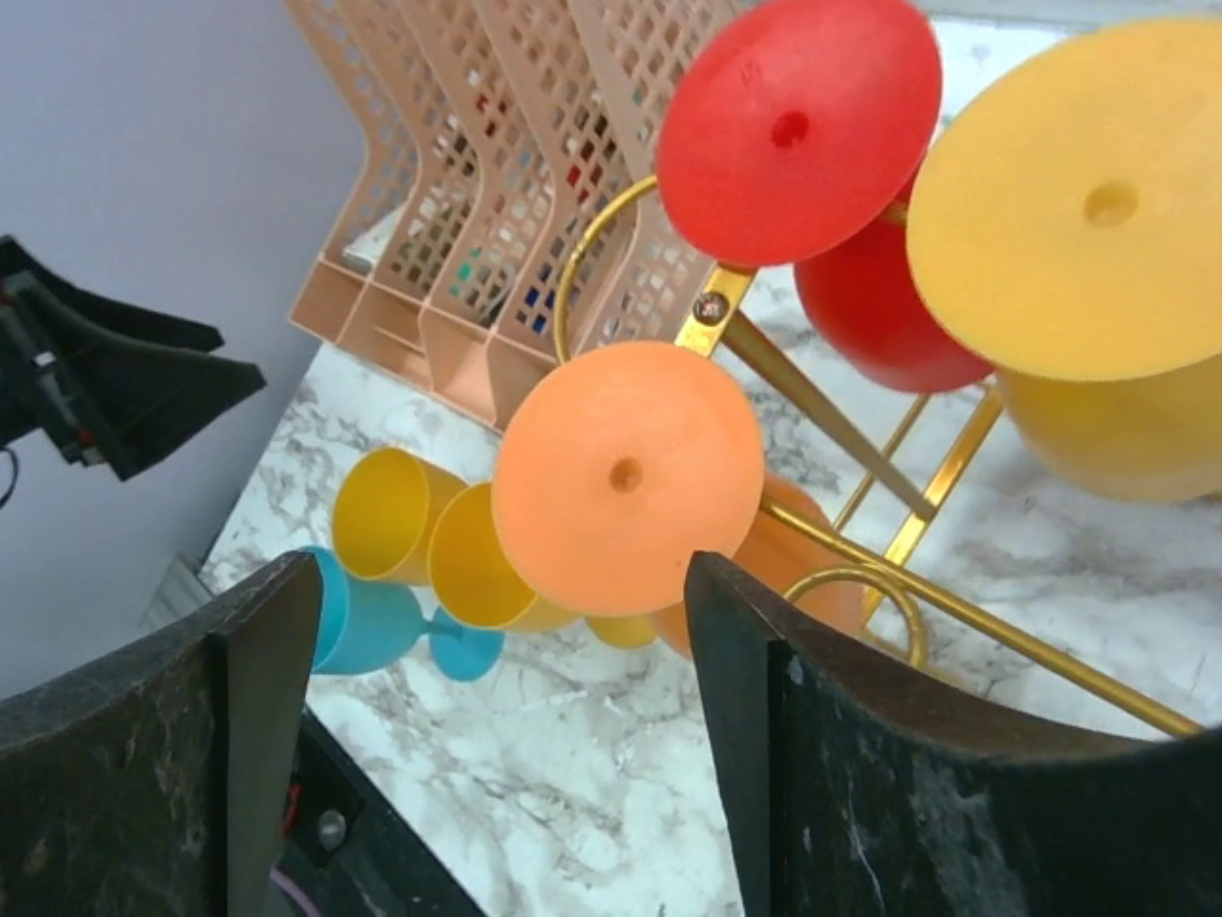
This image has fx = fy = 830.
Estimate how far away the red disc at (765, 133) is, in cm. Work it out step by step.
True size ≈ 7.1 cm
Edge pixels: (661, 133), (930, 133)
Size in the image = 930 − 661 = 269 px
Distance from the camera = focal length × true size ÷ size in the image = 830 × 7.1 ÷ 269 = 21.9 cm
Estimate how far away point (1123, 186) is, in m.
0.165
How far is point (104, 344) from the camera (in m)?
0.374
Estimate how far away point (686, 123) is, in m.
0.228
